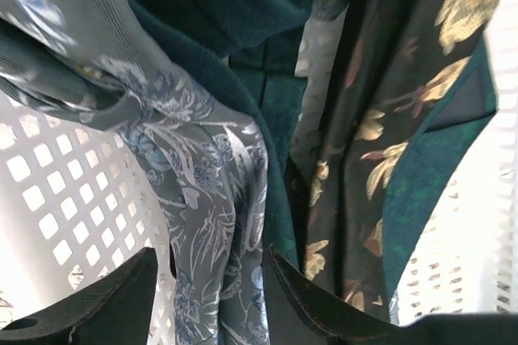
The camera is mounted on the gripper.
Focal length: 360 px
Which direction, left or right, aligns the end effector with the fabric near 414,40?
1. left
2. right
2. right
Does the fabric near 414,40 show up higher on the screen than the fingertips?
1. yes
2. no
1. yes
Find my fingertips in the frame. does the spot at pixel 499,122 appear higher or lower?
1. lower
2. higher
2. higher
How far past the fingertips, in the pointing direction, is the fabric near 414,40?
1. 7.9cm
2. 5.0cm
2. 5.0cm
